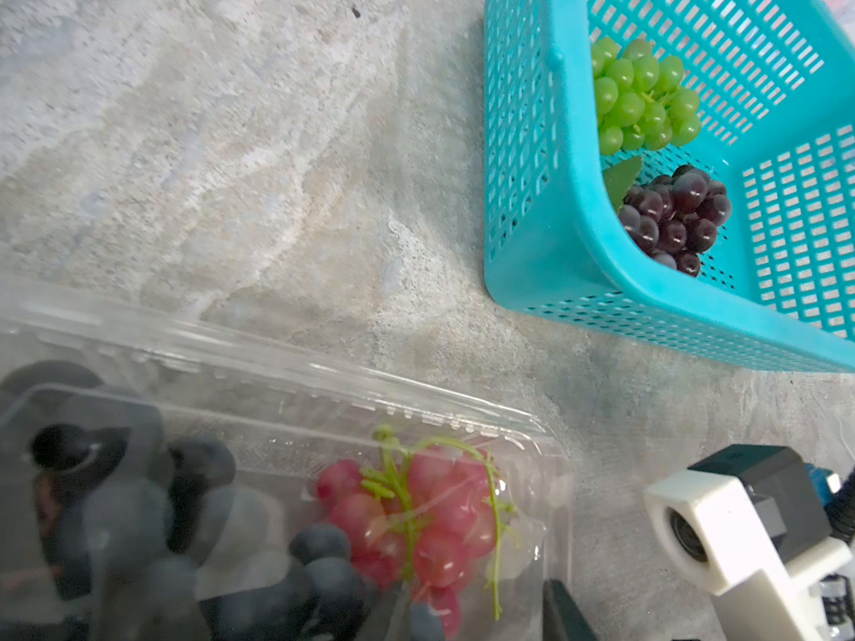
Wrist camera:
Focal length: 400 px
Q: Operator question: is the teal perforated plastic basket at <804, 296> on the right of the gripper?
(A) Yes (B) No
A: (A)
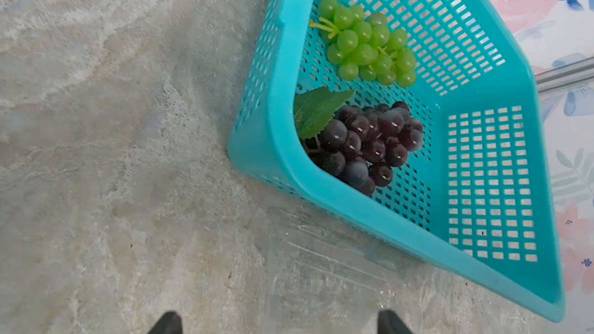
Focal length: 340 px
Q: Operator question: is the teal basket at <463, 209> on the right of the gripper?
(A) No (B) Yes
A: (B)
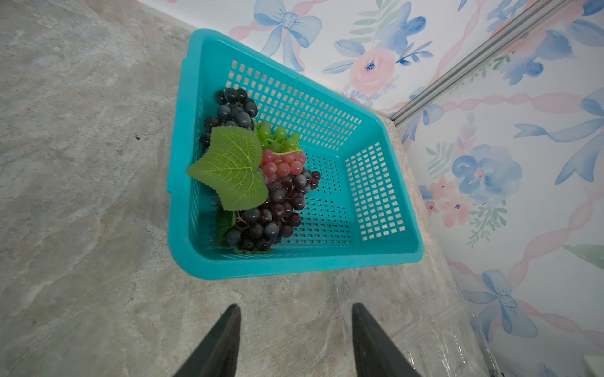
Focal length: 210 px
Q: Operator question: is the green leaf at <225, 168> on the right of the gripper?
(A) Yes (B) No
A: (B)
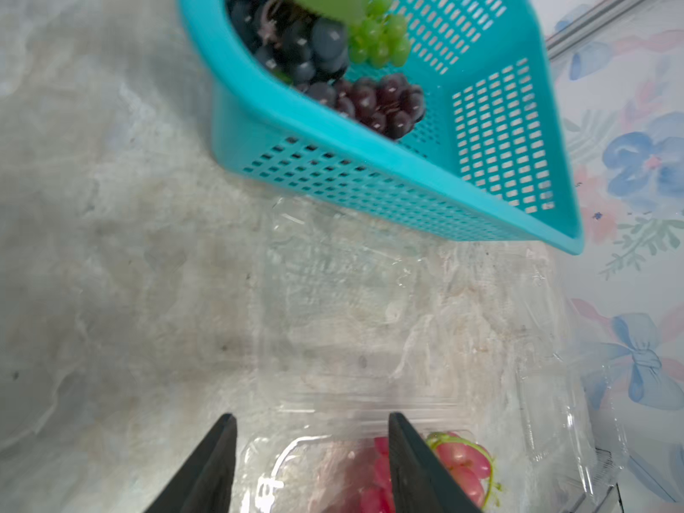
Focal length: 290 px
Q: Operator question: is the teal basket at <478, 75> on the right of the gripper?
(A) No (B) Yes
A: (B)
